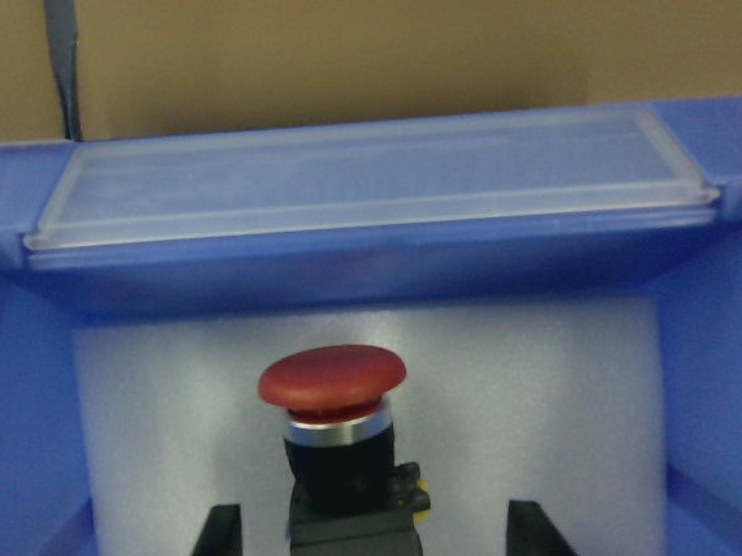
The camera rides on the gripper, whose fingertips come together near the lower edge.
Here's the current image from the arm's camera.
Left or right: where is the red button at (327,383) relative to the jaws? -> left
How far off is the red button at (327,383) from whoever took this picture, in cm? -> 15.0 centimeters
